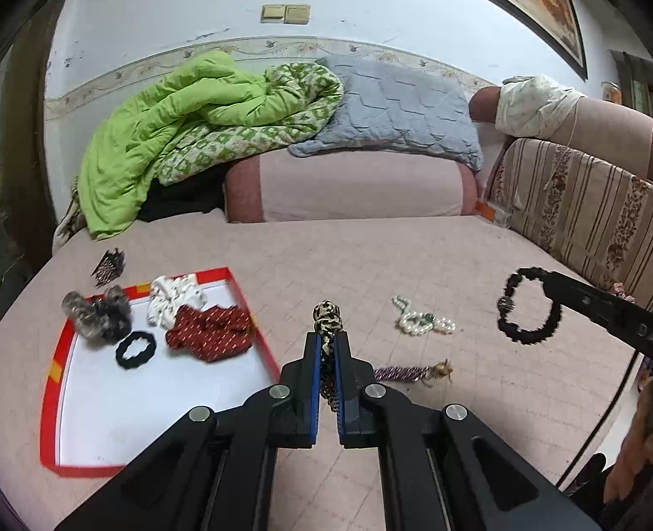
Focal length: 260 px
pink bolster pixel: [351, 189]
can see the pink quilted bed: Yes
